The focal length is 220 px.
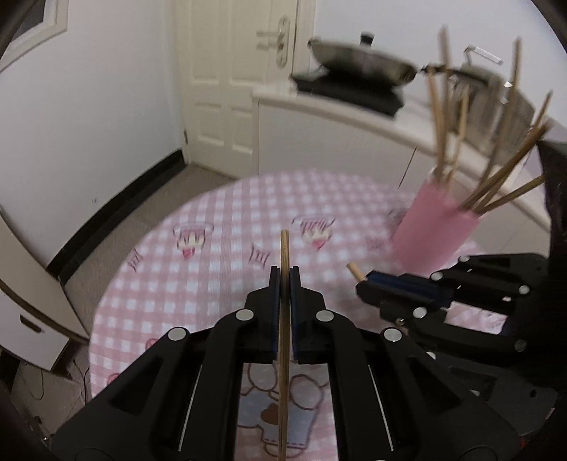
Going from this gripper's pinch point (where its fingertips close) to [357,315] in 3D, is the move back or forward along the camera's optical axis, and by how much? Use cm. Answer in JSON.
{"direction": "forward", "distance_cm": 6.5}

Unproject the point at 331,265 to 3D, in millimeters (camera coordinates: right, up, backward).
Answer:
(51, -52, -236)

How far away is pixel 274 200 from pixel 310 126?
0.255 meters

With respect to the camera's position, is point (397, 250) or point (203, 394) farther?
point (397, 250)

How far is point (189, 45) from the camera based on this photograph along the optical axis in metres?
0.898

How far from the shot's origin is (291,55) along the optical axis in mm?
766

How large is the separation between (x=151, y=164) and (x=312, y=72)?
4.367ft

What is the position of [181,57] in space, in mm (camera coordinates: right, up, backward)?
(-651, 1007, -974)

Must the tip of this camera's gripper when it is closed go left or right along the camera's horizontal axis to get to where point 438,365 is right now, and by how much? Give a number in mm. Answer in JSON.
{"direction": "right", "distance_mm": 49}

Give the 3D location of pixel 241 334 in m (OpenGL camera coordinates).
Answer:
(-0.016, -0.043, -0.071)

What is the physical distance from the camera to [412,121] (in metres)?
0.447

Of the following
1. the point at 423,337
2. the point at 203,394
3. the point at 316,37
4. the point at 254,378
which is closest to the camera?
the point at 203,394

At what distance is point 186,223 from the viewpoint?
26.5 centimetres

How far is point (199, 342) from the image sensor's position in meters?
0.068

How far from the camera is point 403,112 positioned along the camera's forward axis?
1.612ft

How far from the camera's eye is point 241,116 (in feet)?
3.679

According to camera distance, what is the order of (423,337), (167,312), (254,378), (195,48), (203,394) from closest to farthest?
1. (203,394)
2. (423,337)
3. (254,378)
4. (167,312)
5. (195,48)

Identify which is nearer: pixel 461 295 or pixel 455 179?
pixel 461 295

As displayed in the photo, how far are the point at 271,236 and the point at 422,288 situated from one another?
18.5cm

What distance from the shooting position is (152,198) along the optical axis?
51.19 inches

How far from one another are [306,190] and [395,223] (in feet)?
0.459

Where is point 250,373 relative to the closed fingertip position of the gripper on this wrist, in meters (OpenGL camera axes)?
(-0.030, -0.099, -0.022)

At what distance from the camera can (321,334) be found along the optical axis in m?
0.073

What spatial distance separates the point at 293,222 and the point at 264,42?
959 millimetres

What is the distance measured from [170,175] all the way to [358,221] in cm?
156.2

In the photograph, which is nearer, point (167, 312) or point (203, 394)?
point (203, 394)

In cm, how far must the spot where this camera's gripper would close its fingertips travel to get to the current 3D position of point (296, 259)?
11.1
